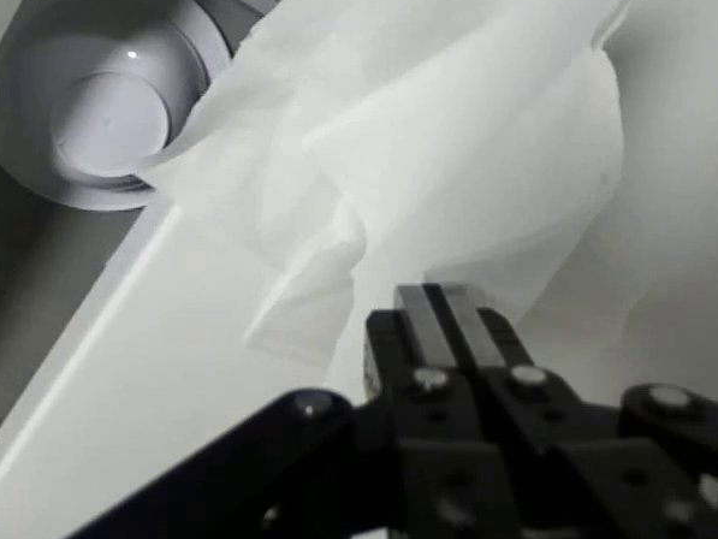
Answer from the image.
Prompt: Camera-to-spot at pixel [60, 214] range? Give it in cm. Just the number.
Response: 54.5

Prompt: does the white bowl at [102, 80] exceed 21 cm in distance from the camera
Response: yep

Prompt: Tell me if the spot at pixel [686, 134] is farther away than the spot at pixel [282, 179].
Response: yep

